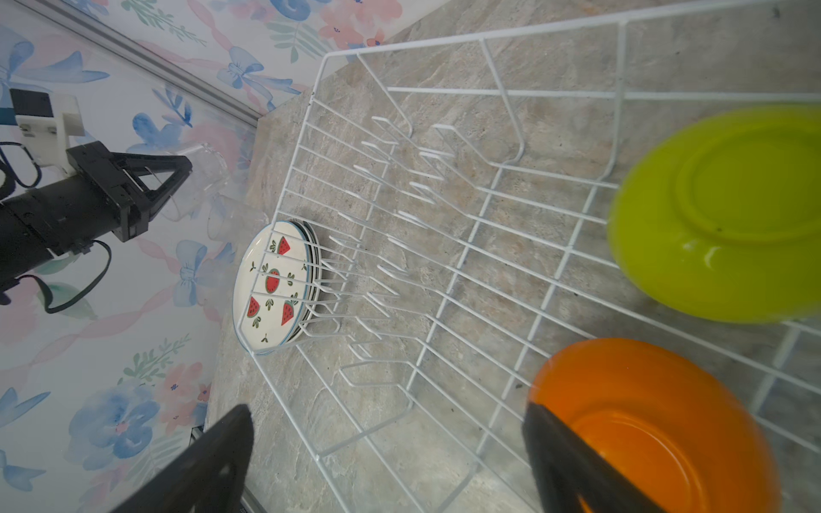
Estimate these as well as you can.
| end effector to the orange plastic bowl located at (657, 415) axial | 0.029 meters |
| Image-frame vertical shift to point the fingers at the glossy lime-green round bowl located at (714, 227) | up |
| jaw tips to the glossy lime-green round bowl located at (714, 227) forward along the gripper's pointing direction | 0.061 meters |
| the glossy lime-green round bowl located at (714, 227) left or right of hand | right |
| the orange plastic bowl located at (657, 415) left-right relation to gripper | right |
